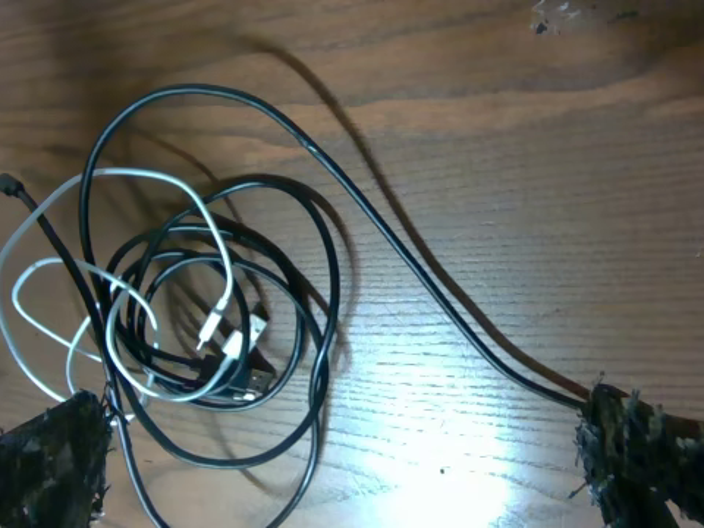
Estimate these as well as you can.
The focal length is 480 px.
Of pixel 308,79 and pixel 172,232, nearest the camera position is pixel 308,79.
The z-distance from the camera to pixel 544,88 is twenty centimetres.
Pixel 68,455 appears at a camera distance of eight centimetres.
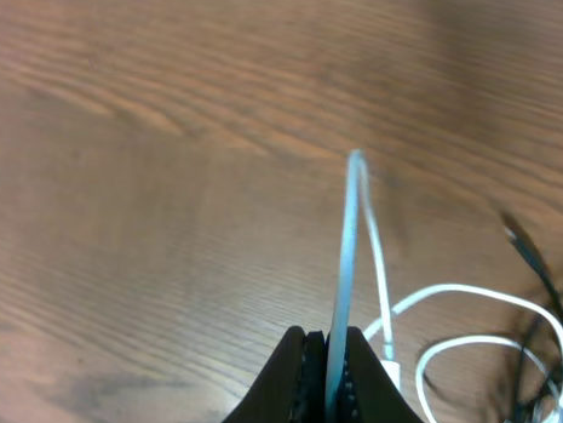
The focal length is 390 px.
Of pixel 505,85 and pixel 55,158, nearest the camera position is pixel 505,85.
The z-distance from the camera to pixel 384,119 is twenty-nine centimetres.
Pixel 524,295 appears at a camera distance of twenty-seven centimetres.
